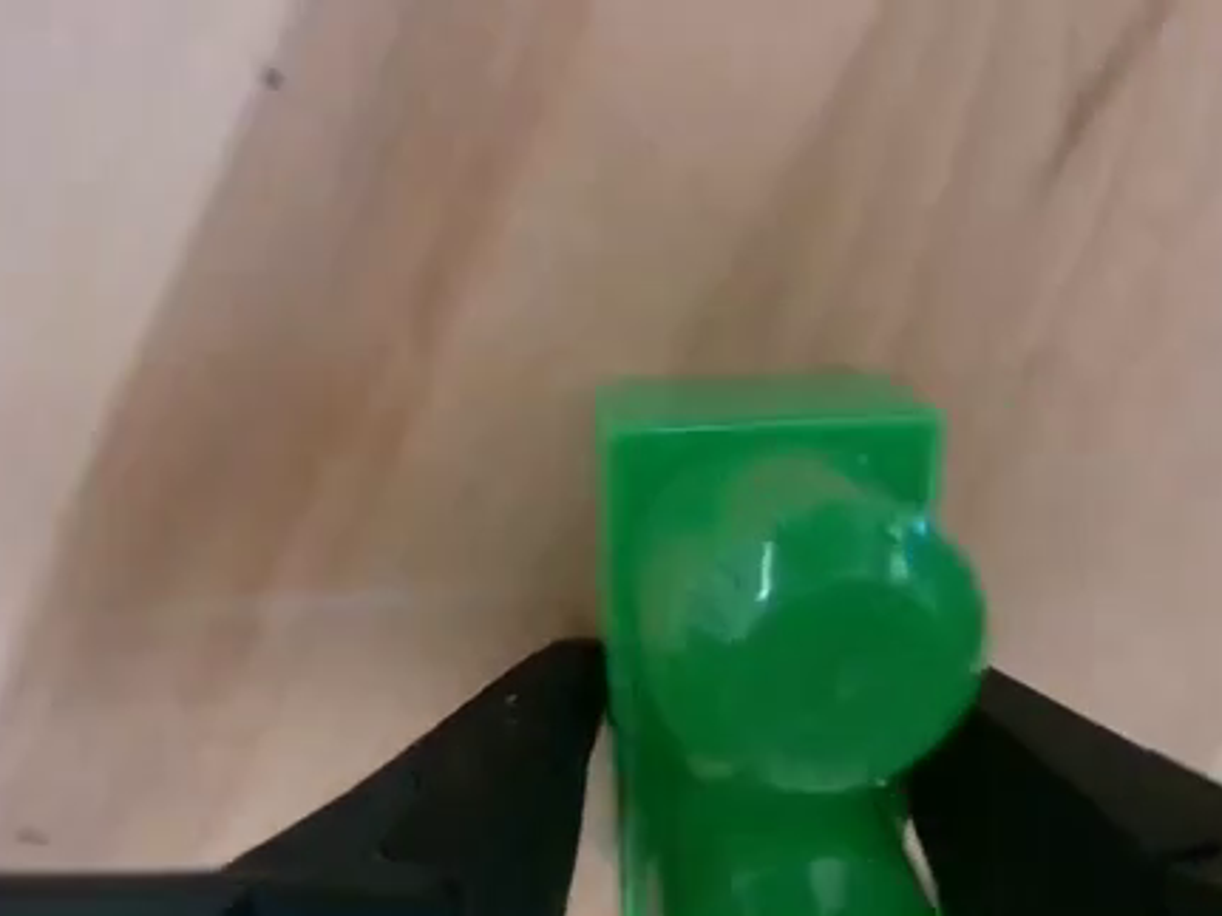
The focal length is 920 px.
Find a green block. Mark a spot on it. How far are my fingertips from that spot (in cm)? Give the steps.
Where the fingertips would meet: at (734, 681), depth ≈ 11.0 cm
Green block: at (789, 582), depth ≈ 7.2 cm
Forward = object depth - fingertip depth = 7.2 - 11.0 = -3.8 cm
Right of the fingertips ≈ 0.1 cm
Down from the fingertips ≈ -1.4 cm
Straight-line distance = √(forward² + right² + down²) = √((-3.8)² + 0.1² + (-1.4)²) = 4.1 cm
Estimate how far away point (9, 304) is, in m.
0.089
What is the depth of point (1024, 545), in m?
0.110
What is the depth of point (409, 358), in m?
0.095
